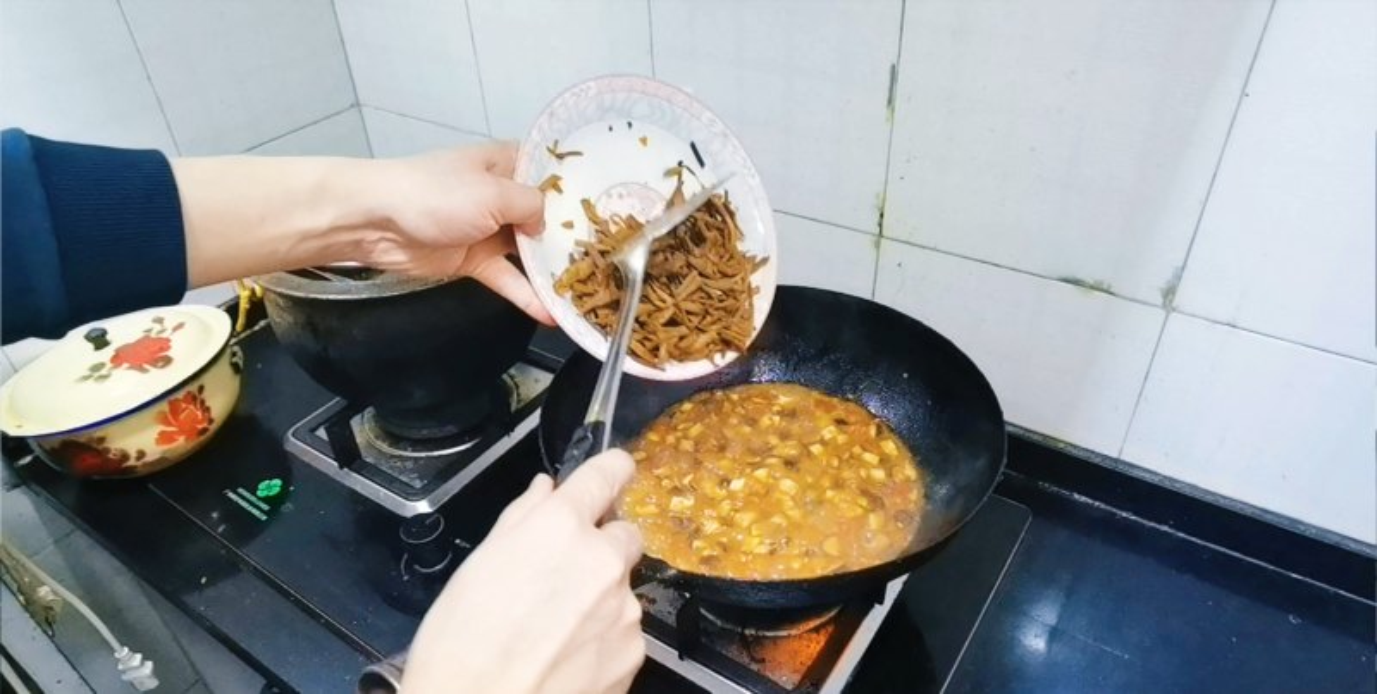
Query: The plate of shredded food at 601,217: how wide, in centimeters?
Result: Roughly 19 centimetres.
Query: How far would I have to move to get from the wok with food at 799,453 to the white plate at 639,162 in a straight line, in centimeters?
Result: Straight line: 22 centimetres.
Query: Check whether the width of the white plate at 639,162 is under 30 centimetres.
Result: Yep.
Query: How much does the black wok at 837,369 measure along its longest side, in centimeters?
Result: Looks like 31 centimetres.
Query: Give me a length estimate for the wok with food at 799,453. I need it in centimeters.
Result: Roughly 30 centimetres.
